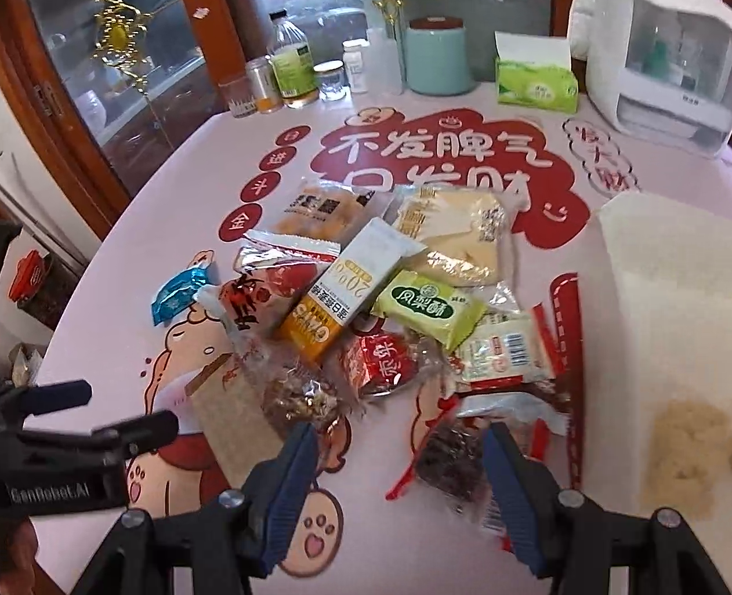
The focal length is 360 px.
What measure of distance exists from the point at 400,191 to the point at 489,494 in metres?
0.27

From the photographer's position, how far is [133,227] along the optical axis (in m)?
0.47

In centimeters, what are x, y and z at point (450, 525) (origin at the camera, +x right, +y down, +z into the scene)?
(4.9, 13.8, 17.9)

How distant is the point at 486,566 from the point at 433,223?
0.821 feet

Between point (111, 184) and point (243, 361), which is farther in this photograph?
point (111, 184)

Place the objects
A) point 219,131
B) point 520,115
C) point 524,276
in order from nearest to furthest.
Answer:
point 524,276
point 520,115
point 219,131

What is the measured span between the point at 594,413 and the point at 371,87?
586 millimetres

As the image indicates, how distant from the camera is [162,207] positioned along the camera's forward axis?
0.47m

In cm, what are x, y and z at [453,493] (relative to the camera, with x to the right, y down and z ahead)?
(5.1, 11.5, 18.2)

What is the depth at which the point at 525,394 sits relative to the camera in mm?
194

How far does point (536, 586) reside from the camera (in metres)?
0.14

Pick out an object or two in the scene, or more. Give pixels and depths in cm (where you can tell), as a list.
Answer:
- white bin (718,355)
- green packet (430,309): 22.9 cm
- white appliance (665,47)
- teal canister (439,56): 45.5 cm
- green tissue box (538,82): 42.3 cm

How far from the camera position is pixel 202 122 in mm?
1577

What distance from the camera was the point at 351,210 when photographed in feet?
0.97

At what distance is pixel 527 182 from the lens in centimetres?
34.9

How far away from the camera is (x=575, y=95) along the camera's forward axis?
1.364 ft

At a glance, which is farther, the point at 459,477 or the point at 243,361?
the point at 243,361

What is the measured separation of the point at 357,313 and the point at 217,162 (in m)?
0.42
